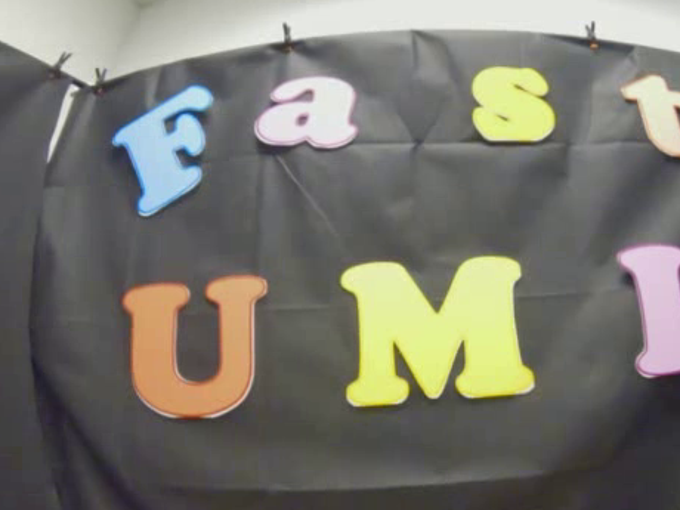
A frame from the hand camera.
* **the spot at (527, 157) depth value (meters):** 0.96
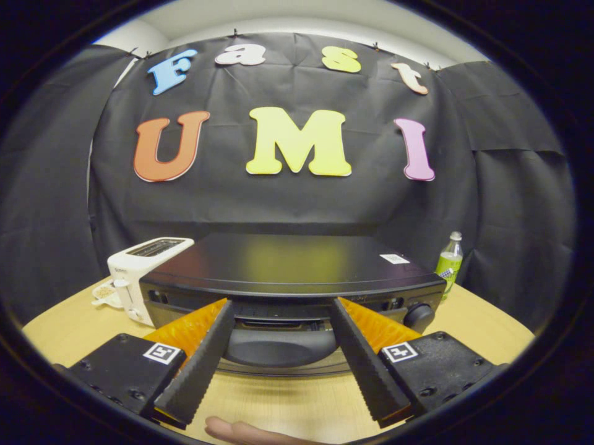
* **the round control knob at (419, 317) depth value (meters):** 0.15
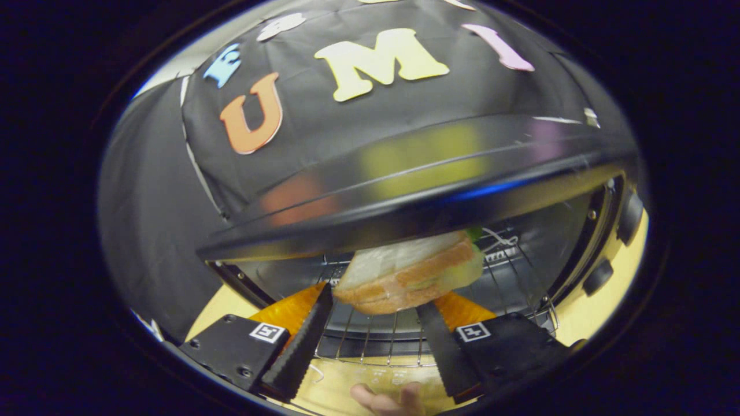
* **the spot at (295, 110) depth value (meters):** 0.42
